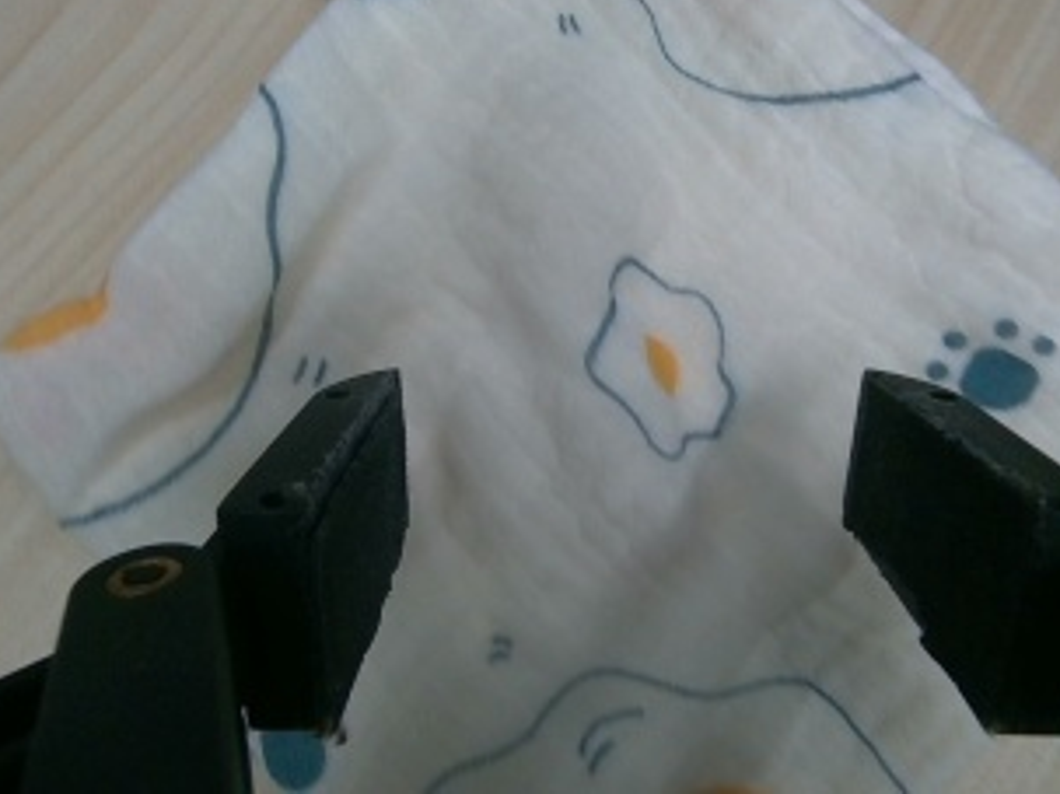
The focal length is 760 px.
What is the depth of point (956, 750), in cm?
11.5
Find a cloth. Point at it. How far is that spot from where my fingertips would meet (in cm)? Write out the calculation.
Where the fingertips would meet: pixel (628, 425), depth ≈ 11.4 cm
Cloth: pixel (603, 187), depth ≈ 13.5 cm
Ahead = object depth - fingertip depth = 13.5 - 11.4 = 2.1 cm
Right of the fingertips ≈ -0.3 cm
Down from the fingertips ≈ -4.1 cm
Distance = √(ahead² + right² + down²) = √(2.1² + (-0.3)² + (-4.1)²) = 4.6 cm
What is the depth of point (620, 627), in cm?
12.0
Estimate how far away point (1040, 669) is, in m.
0.068
